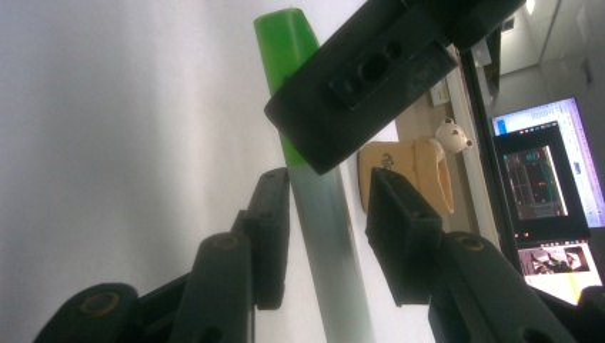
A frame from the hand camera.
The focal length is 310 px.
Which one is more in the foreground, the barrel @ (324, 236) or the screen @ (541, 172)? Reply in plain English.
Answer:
The barrel is the nearer one.
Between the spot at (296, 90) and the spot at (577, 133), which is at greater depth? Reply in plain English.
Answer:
I think the spot at (577, 133).
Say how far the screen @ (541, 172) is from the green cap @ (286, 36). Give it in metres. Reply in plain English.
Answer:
Somewhere around 1.946 meters.
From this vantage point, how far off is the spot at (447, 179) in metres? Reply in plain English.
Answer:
The spot at (447, 179) sits about 0.323 meters away.
